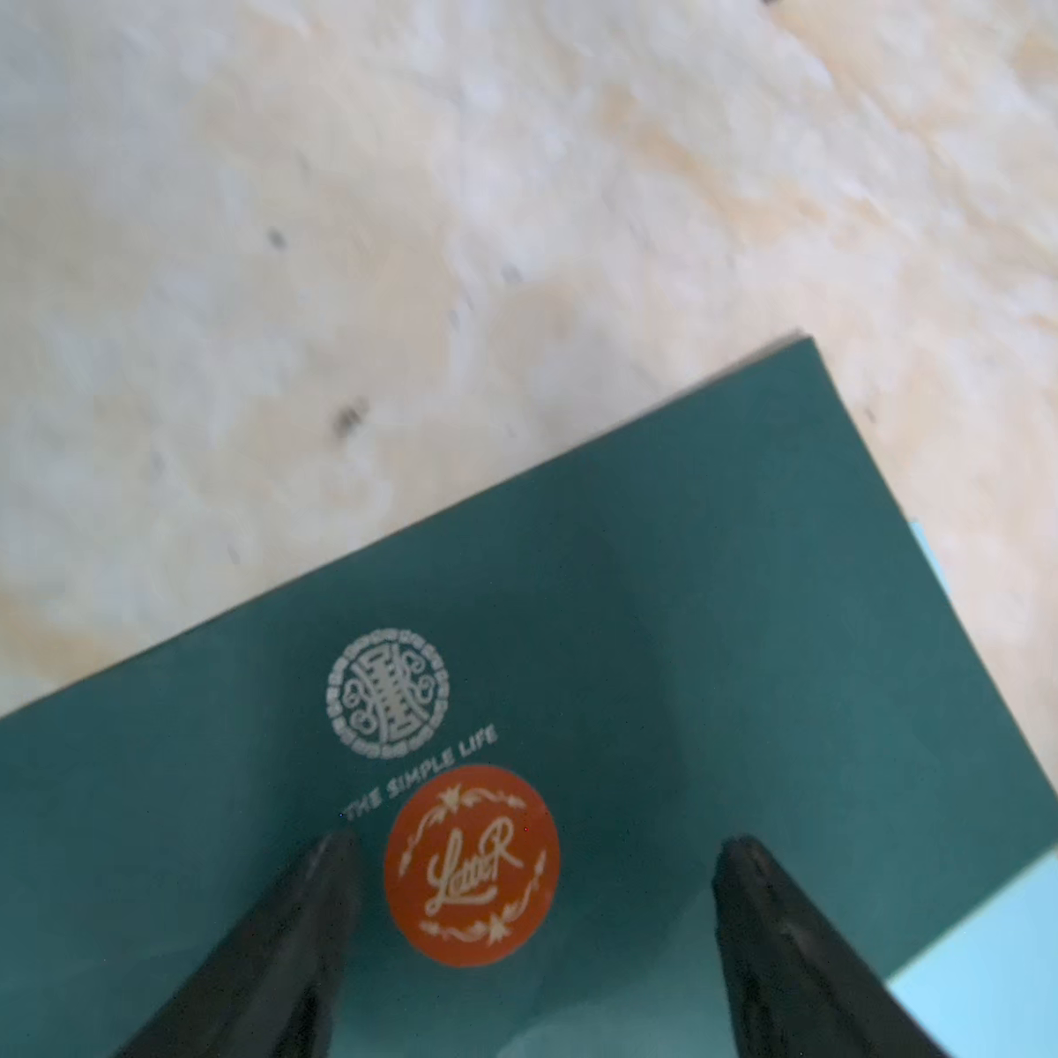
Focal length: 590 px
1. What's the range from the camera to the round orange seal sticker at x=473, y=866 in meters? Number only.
0.094
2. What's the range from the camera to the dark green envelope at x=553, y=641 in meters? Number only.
0.105
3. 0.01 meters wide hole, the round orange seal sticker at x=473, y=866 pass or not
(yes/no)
no
